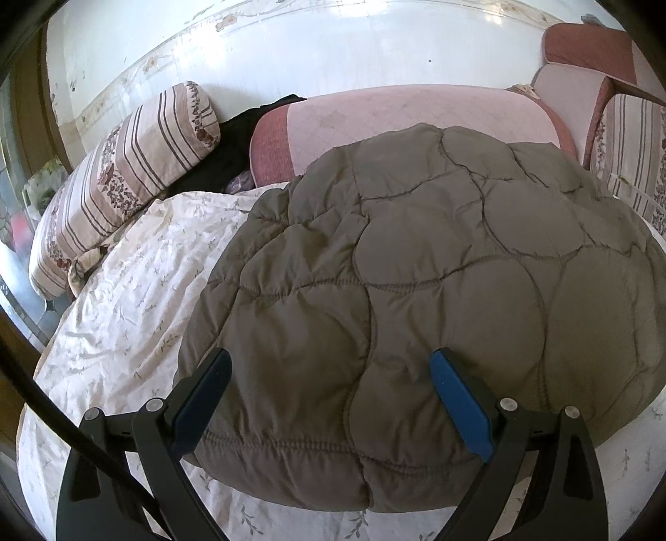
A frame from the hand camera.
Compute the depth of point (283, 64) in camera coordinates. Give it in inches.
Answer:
It's 20.8 inches away.
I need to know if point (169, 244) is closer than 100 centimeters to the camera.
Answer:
yes
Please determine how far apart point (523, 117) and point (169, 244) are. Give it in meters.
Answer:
Roughly 0.804 meters.
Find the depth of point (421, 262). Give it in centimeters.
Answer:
About 14.4 centimeters from the camera.
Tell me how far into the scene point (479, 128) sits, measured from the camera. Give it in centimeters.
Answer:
It's 38.6 centimeters away.
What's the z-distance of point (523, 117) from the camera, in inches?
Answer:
14.5 inches, roughly.
